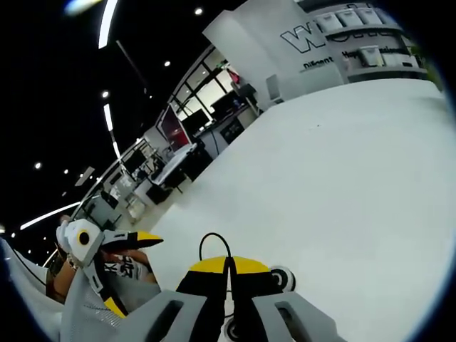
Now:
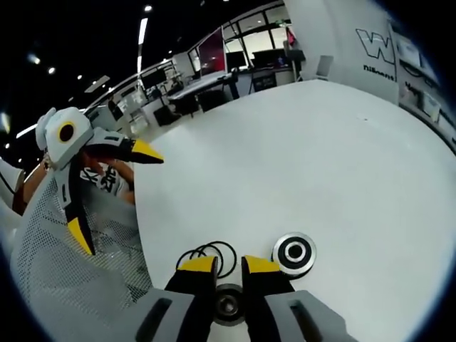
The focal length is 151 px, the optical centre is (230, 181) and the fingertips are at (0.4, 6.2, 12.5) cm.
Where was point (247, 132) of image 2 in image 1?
[227, 194]
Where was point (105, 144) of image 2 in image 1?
[116, 240]
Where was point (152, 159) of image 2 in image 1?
[155, 241]
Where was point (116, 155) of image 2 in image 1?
[127, 247]
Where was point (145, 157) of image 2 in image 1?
[150, 241]
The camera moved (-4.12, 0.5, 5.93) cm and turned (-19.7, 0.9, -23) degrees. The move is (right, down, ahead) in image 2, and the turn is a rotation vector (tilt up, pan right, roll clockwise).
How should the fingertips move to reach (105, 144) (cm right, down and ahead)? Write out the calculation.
In image 1: (116, 240)
Lens distortion: too large to triangulate
Depth by eye: about 15.1 cm
Right of the camera: about -17.1 cm
Down from the camera: about -5.2 cm
From the fingertips = (right, down, depth) - fingertips = (-17.1, -5.2, 15.1) - (0.4, 6.2, 12.5) = (-17.5, -11.4, 2.6) cm
Between the fingers? no
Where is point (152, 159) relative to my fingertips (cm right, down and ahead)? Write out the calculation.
In image 1: (155, 241)
Lens distortion: too large to triangulate
Depth by eye: about 18.1 cm
Right of the camera: about -10.4 cm
Down from the camera: about -3.0 cm
From the fingertips = (right, down, depth) - fingertips = (-10.4, -3.0, 18.1) - (0.4, 6.2, 12.5) = (-10.8, -9.2, 5.6) cm
Between the fingers? no
